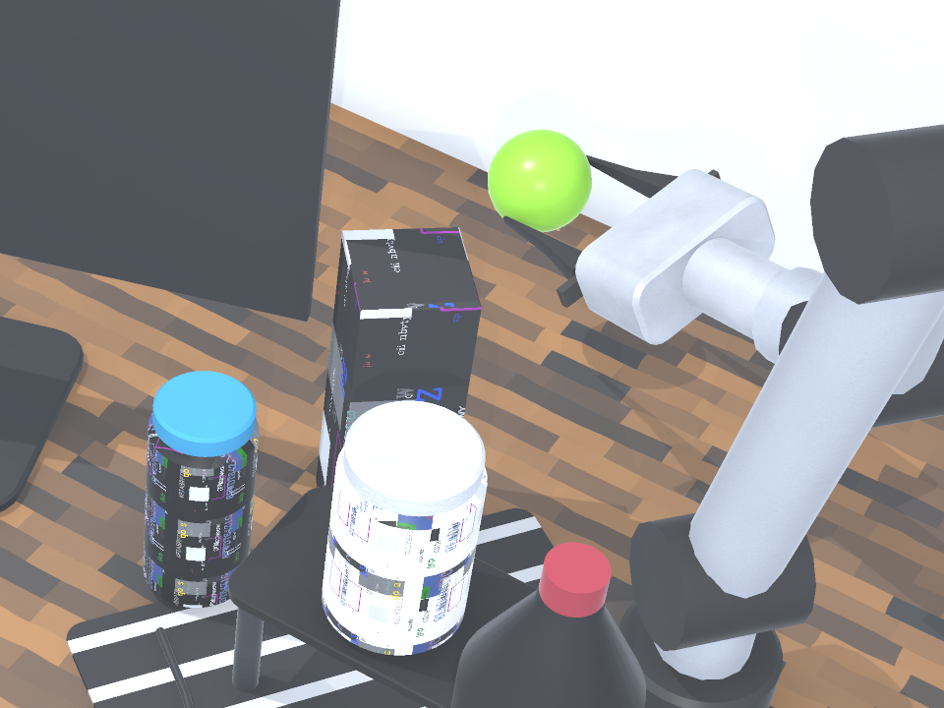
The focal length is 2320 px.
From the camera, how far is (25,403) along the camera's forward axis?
58.25 inches

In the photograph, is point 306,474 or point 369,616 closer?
point 369,616

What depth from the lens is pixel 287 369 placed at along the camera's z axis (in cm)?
154.6

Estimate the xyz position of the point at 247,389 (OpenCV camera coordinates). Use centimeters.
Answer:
(-12.7, 2.0, 131.6)

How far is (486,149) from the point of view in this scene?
5.626 feet

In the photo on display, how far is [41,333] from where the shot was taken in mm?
1528

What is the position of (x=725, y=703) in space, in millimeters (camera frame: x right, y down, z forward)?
(145, 200, 1332)

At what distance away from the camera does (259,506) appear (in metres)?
1.452

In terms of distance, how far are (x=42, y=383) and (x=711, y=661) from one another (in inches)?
18.54

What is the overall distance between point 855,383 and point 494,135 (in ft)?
2.089

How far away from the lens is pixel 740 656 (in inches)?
52.72

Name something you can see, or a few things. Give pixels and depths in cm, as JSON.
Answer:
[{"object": "jar", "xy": [403, 527], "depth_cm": 119.4}]

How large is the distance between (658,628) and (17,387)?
0.453 m

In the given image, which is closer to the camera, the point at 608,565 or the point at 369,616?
the point at 608,565

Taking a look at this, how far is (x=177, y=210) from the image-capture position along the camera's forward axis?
4.363 ft

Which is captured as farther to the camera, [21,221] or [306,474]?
[306,474]

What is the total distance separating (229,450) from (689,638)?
27.6 centimetres

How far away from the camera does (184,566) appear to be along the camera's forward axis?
135.1 cm
